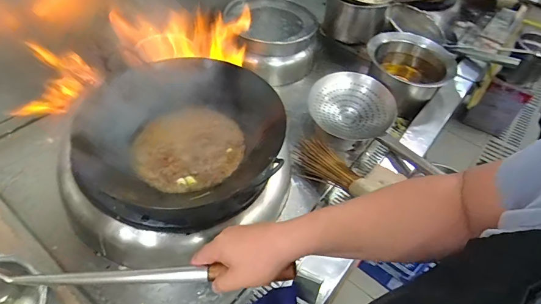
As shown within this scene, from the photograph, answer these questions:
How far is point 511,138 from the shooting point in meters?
1.951

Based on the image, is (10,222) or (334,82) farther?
(334,82)

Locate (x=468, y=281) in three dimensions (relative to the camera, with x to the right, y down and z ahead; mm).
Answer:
(158, 104, 282)

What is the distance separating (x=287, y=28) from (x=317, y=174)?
0.510 m

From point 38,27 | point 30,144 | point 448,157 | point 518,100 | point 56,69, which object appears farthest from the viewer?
point 448,157

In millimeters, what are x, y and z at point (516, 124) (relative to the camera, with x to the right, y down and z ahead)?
(1331, -151, 1909)

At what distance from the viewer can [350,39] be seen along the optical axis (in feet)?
4.135

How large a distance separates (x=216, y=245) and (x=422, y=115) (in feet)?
2.886

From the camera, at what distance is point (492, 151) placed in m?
1.958

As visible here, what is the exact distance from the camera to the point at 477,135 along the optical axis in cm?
193.5

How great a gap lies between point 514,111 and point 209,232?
1821 millimetres

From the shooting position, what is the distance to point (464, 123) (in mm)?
1911

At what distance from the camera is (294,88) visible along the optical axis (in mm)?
1161

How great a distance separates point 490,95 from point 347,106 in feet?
3.636

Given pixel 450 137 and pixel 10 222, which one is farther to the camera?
pixel 450 137

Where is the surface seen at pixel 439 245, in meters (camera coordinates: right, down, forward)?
(0.192, 0.106, 0.400)

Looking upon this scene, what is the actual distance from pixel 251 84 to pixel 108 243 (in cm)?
46.2

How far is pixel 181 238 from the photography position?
721mm

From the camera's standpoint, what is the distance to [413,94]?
3.368ft

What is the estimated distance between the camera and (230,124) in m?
0.837

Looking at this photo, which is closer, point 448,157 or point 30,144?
point 30,144

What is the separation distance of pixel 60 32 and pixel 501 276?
1.223 meters

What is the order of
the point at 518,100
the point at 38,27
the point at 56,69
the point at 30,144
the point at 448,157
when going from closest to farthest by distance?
the point at 56,69 → the point at 30,144 → the point at 38,27 → the point at 518,100 → the point at 448,157
